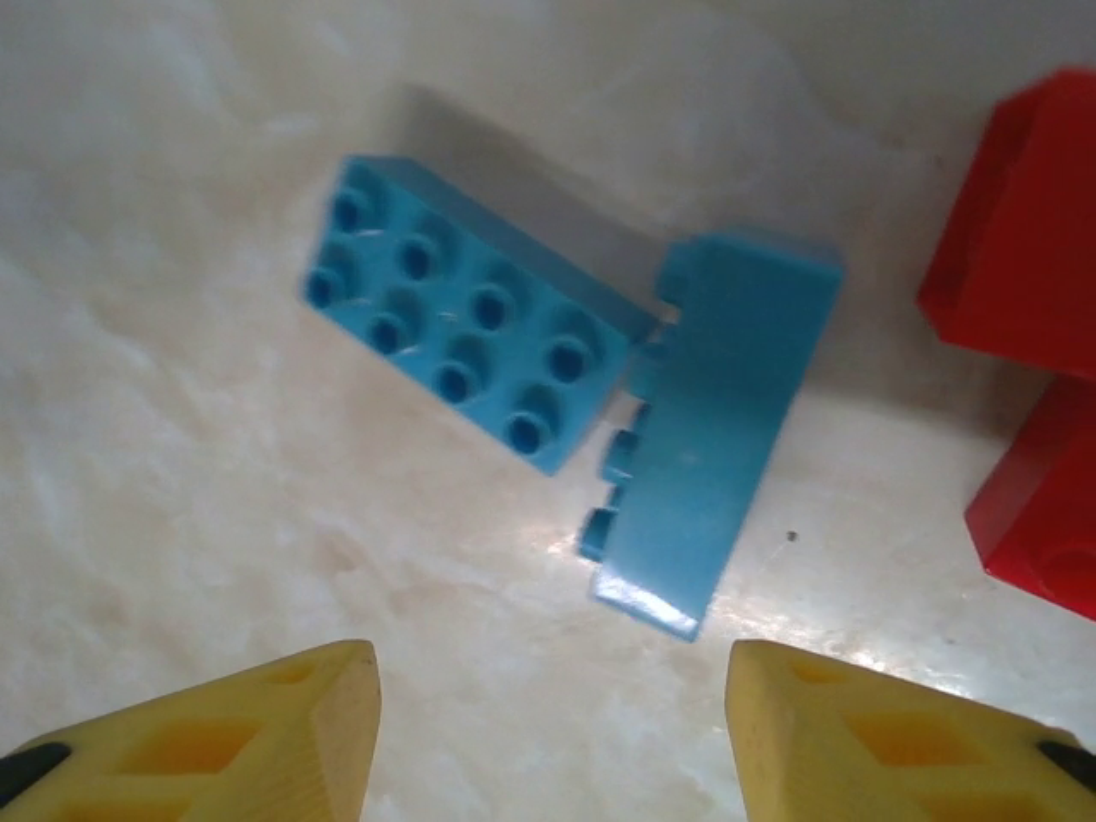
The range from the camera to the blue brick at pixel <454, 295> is 122 millimetres.
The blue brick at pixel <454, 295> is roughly 34 millimetres across.
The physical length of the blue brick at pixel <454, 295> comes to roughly 60 millimetres.
